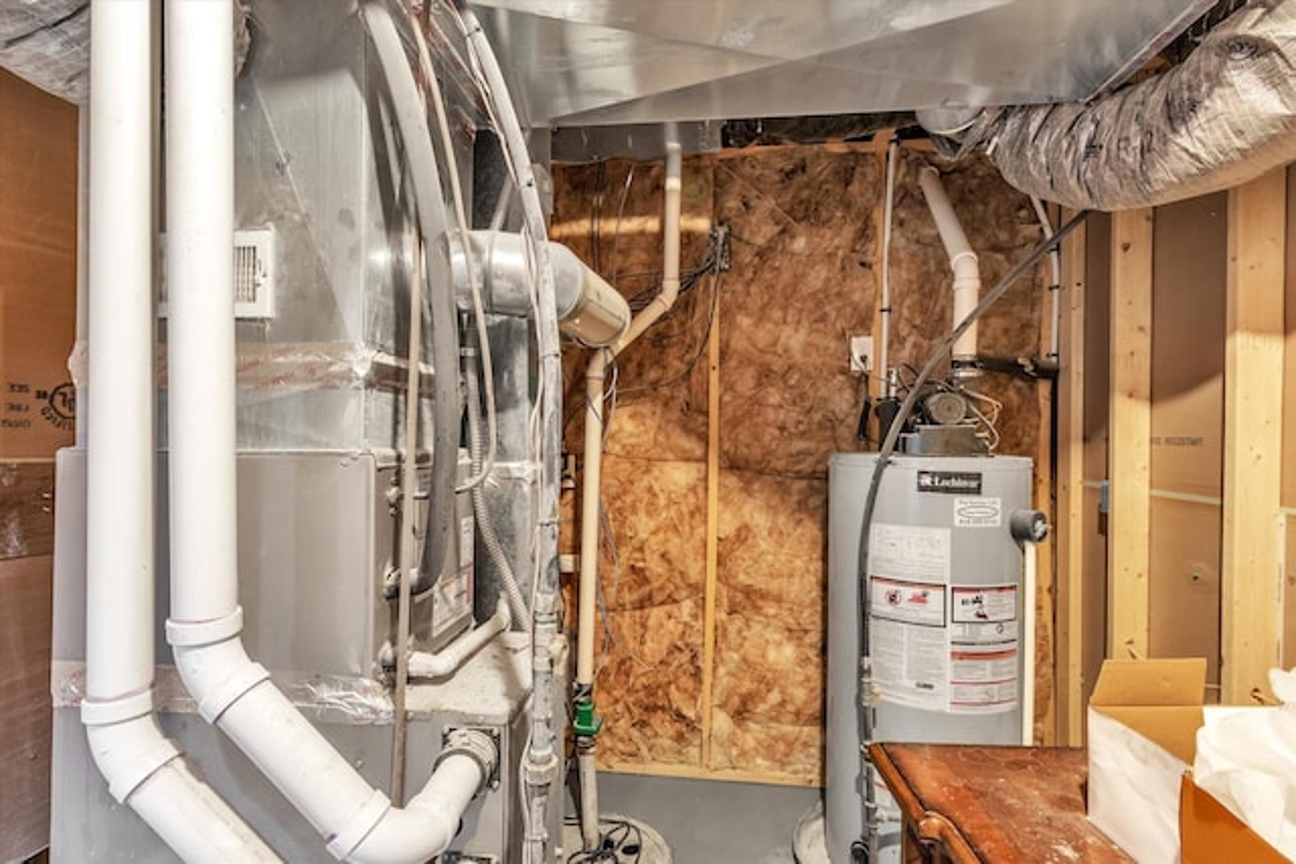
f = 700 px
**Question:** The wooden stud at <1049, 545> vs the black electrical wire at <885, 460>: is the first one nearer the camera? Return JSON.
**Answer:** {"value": false}

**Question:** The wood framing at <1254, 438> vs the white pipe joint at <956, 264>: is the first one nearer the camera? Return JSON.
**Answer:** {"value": true}

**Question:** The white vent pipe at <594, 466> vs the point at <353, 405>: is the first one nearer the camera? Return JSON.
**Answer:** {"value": false}

